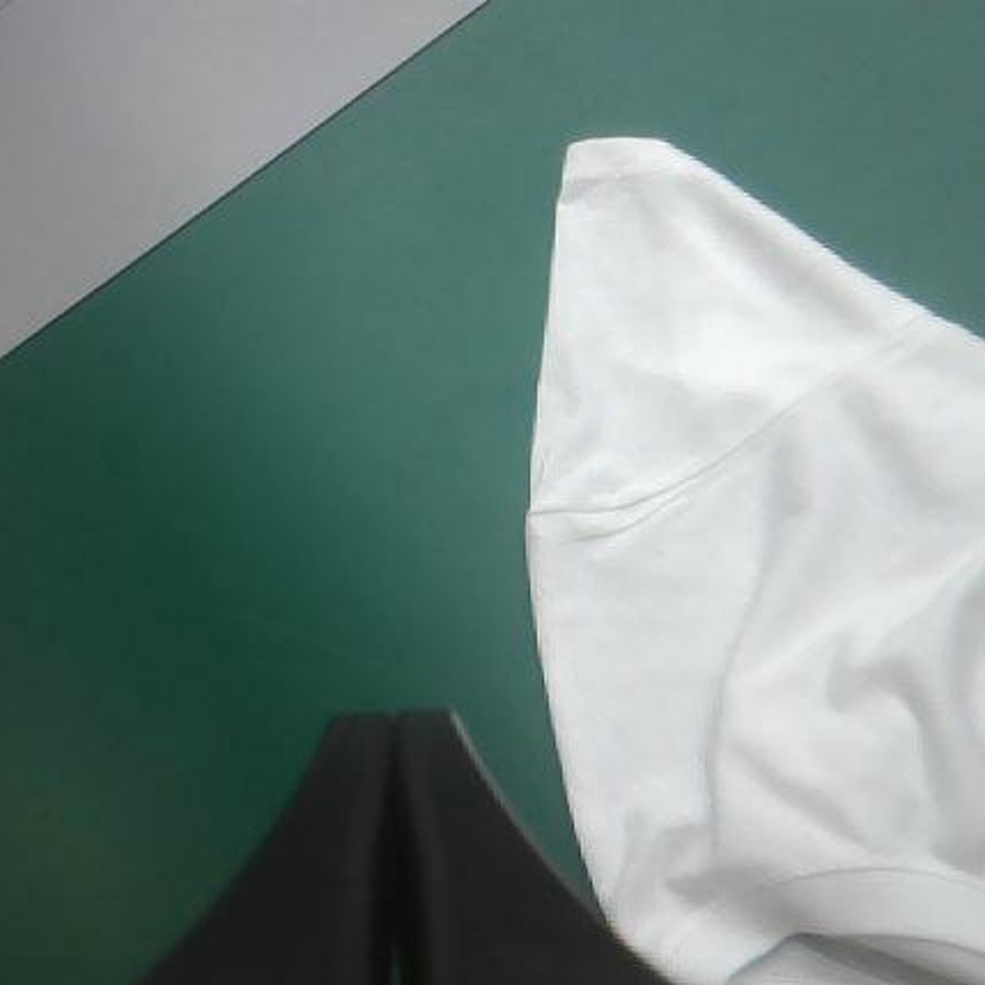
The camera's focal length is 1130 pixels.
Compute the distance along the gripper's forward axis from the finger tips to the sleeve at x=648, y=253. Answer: about 40.0 centimetres
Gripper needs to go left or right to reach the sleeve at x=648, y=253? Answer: right
